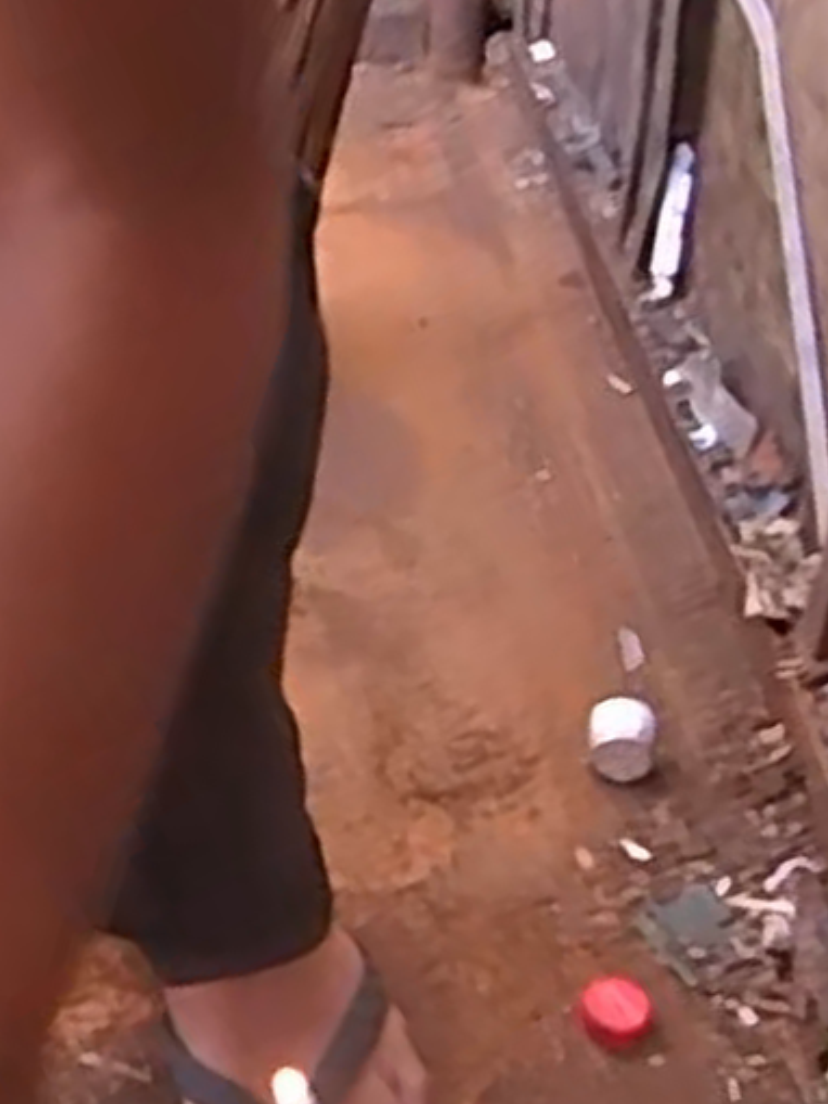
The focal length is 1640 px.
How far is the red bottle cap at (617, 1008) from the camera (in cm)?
69.7
